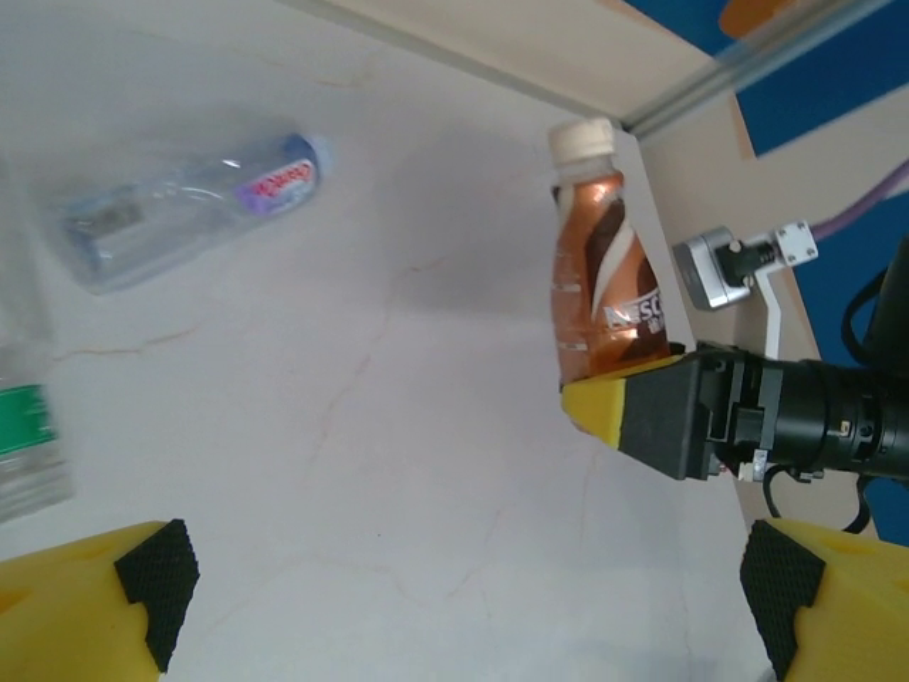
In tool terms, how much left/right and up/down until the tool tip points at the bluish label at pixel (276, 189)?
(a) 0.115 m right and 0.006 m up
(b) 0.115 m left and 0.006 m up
b
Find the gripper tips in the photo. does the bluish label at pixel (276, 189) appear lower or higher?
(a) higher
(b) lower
a
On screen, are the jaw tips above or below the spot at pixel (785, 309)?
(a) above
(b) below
b
